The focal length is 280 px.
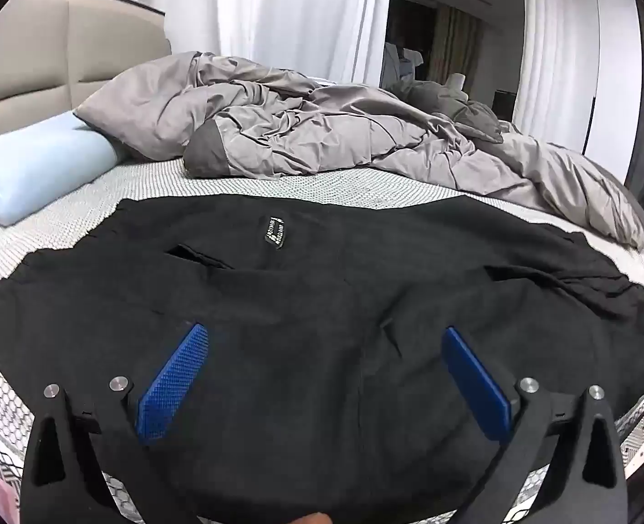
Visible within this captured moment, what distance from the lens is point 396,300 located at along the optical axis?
0.782 feet

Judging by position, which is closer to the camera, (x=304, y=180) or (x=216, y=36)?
(x=304, y=180)

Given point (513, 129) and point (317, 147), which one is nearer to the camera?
point (317, 147)

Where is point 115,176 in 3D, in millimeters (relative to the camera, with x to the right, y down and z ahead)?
(-483, -190, 499)

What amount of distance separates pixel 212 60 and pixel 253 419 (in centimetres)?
90.9

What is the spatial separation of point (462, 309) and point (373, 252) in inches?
4.92

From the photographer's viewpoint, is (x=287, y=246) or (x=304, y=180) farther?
(x=304, y=180)

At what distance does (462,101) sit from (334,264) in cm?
86.8

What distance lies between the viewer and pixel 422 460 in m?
0.13

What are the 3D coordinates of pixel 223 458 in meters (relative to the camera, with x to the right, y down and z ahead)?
(-0.054, 0.109, 0.120)

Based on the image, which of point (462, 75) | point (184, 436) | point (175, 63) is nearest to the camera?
point (184, 436)

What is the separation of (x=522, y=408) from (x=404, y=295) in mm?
185

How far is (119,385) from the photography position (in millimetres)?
66

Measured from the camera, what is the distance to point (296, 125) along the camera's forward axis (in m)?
0.68

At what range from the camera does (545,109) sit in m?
1.58

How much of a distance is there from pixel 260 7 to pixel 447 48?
401.1cm

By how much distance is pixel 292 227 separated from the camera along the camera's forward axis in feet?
1.20

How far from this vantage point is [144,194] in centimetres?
43.6

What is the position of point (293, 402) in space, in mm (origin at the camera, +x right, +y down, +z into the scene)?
(-17, 88, 159)

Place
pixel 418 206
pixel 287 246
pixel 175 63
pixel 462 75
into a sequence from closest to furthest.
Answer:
1. pixel 287 246
2. pixel 418 206
3. pixel 175 63
4. pixel 462 75

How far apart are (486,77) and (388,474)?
18.364 feet

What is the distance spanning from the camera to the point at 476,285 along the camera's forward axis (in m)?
0.26

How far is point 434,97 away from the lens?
768 millimetres
